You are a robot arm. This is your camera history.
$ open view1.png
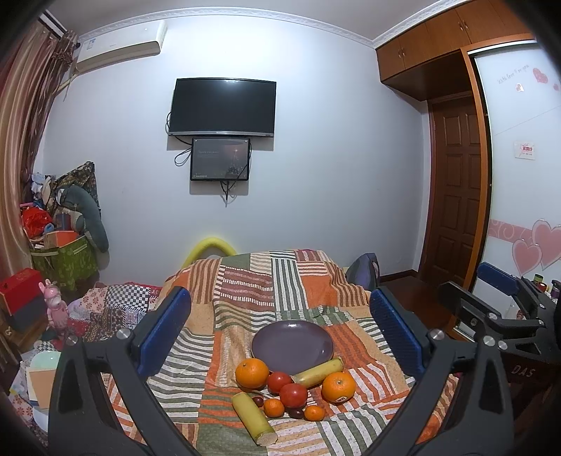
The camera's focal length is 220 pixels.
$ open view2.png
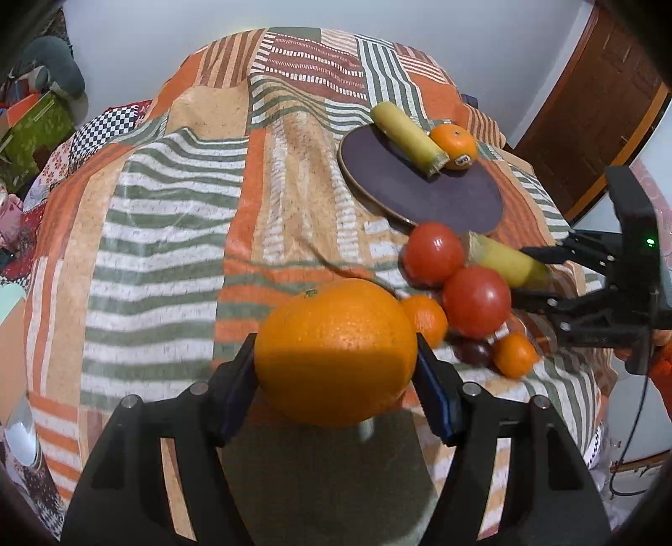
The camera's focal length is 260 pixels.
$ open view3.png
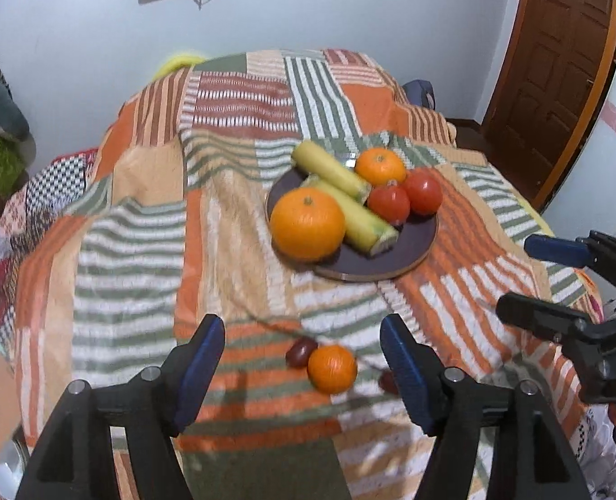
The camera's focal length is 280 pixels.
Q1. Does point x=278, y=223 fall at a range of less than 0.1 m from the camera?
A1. no

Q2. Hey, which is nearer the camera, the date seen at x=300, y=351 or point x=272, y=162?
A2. date seen at x=300, y=351

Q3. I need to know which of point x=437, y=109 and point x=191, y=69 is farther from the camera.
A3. point x=437, y=109

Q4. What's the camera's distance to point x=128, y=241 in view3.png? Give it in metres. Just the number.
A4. 0.26

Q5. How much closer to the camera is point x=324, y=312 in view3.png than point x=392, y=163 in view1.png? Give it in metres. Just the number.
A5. 1.55

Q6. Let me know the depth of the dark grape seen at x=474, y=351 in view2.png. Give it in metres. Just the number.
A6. 0.15

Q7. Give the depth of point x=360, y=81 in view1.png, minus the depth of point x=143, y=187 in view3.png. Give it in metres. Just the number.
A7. 1.21

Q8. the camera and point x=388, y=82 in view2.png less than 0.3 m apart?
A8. no

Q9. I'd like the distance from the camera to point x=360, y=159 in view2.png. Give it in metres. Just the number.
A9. 0.24

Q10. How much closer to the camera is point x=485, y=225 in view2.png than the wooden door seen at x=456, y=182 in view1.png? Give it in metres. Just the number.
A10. 1.33

